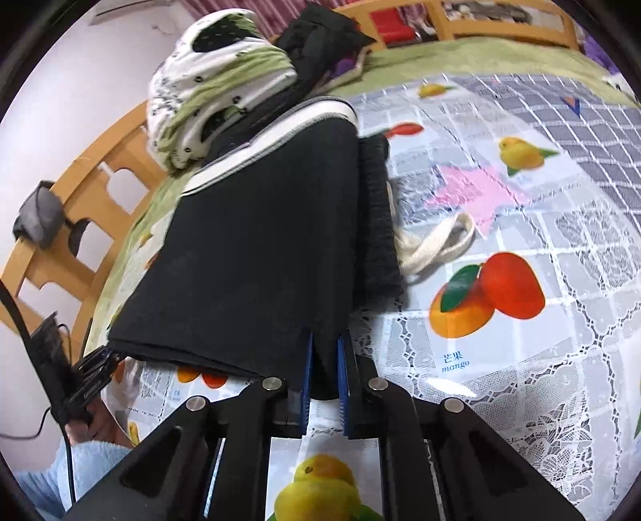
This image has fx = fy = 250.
Question: Please estimate how far the spot at pixel [375, 414] lies from the spot at pixel [265, 126]. (in mm)
Answer: That's roughly 663 millimeters.

Question: Depth reading at the spot at pixel [263, 436]? (in mm)
Answer: Around 56 millimeters.

Question: What's the camera's distance to the spot at pixel [375, 414]? (in mm)
Answer: It's about 69 millimeters away.

Question: Say which is more distant from the camera: the spot at pixel [189, 209] or the spot at pixel [265, 126].
Answer: The spot at pixel [265, 126] lies farther out.

Question: What is the distance between the spot at pixel [366, 342] and the spot at pixel [315, 218], measured point to point? (in mm)
Answer: Approximately 86 millimeters.

Question: For the spot at pixel [252, 95] and the spot at pixel [315, 218], how much farther from the camera is the first? (in mm)
Answer: 336 millimeters more distance.

Question: Checking: how far is the spot at pixel [366, 342] from my camera right now? (in mm)
Answer: Looks like 154 millimeters.

